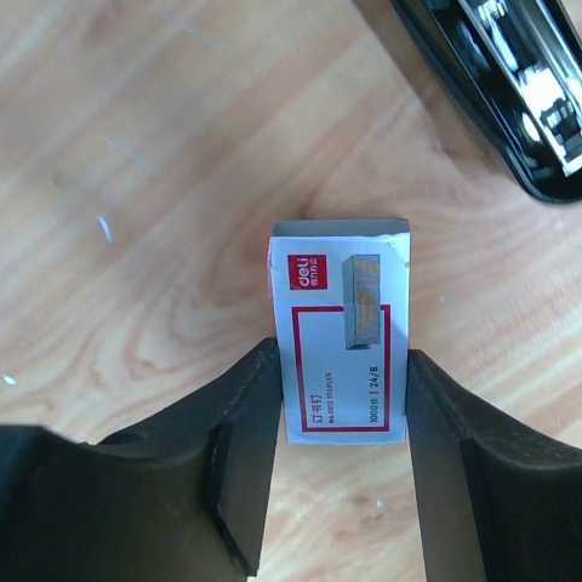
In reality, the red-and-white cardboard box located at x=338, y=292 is 36 millimetres wide.
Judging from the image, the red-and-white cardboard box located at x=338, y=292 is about 68 millimetres long.
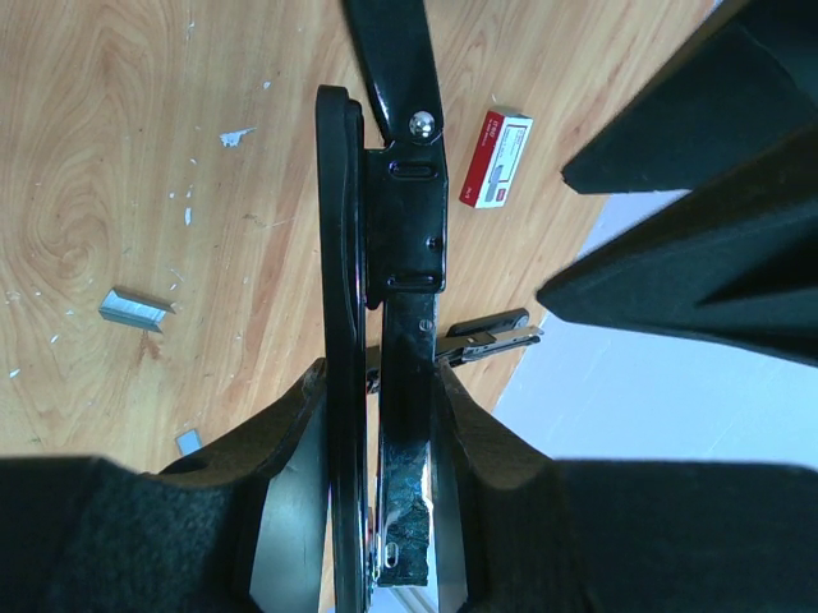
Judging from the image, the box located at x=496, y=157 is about 71 millimetres long.
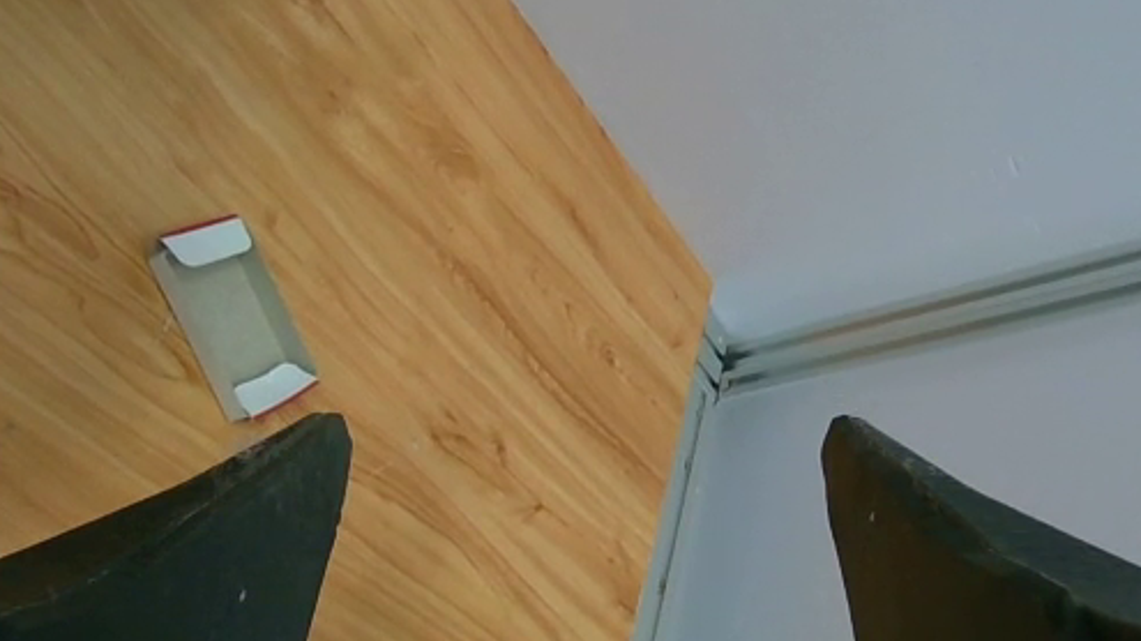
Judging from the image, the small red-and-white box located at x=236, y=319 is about 73 millimetres long.
